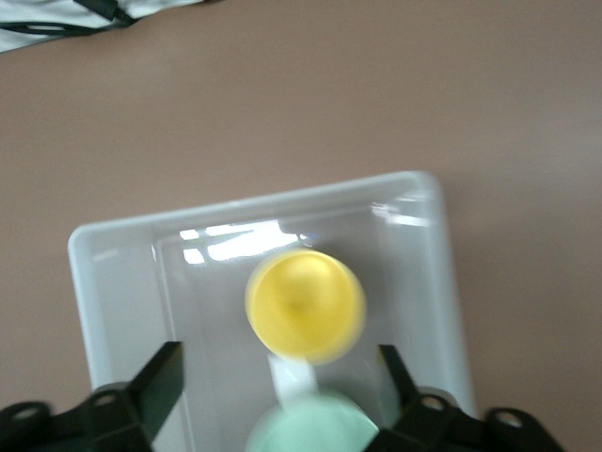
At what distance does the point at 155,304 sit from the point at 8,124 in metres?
0.224

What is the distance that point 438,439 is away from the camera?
9.1cm

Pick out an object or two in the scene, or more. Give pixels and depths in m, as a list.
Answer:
- cup [306,307]: 0.290 m

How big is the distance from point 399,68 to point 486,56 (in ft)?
0.260

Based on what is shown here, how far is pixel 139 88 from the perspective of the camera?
1.114 ft

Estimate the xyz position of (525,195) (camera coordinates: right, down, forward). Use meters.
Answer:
(0.198, -0.031, 0.324)

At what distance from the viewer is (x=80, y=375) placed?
1.113 feet

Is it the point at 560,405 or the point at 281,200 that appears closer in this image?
the point at 281,200

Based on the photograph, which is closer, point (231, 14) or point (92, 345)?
point (92, 345)

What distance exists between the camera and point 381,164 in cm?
32.9

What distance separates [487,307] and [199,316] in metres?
0.261

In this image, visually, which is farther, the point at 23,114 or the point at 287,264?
the point at 23,114

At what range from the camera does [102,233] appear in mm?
257

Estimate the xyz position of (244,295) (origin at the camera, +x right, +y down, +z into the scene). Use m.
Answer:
(-0.055, 0.059, 0.333)

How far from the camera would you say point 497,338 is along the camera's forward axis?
0.325 metres

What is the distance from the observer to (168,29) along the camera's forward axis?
33.9 centimetres

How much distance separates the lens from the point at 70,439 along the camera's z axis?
9.9 centimetres

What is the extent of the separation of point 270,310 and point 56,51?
31.8 cm
